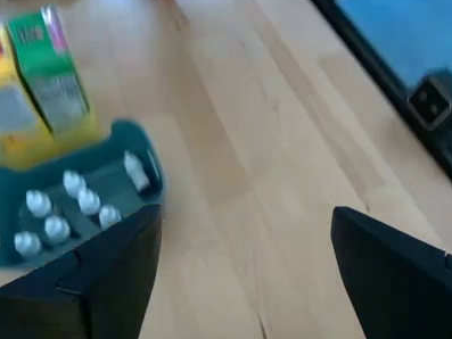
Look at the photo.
Hey, how wide's the green carton located at x=47, y=69?
Answer: 4.0 cm
What's the end-to-end length of the green carton located at x=47, y=69?
Answer: 10.3 cm
